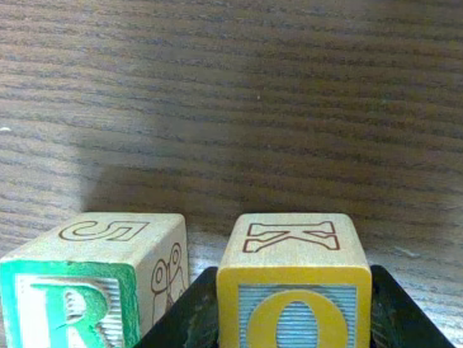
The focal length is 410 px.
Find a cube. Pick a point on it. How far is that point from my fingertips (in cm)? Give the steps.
Where the fingertips would meet: pixel (282, 292), depth ≈ 9.5 cm
Cube: pixel (293, 277), depth ≈ 7.7 cm
Ahead = object depth − fingertip depth = 7.7 − 9.5 = -1.8 cm
Right of the fingertips ≈ 0.2 cm
Down from the fingertips ≈ -0.9 cm
Distance = √(ahead² + right² + down²) = √((-1.8)² + 0.2² + (-0.9)²) = 2.0 cm
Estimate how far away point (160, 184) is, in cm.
11.0
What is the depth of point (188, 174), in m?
0.109
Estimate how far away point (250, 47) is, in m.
0.102
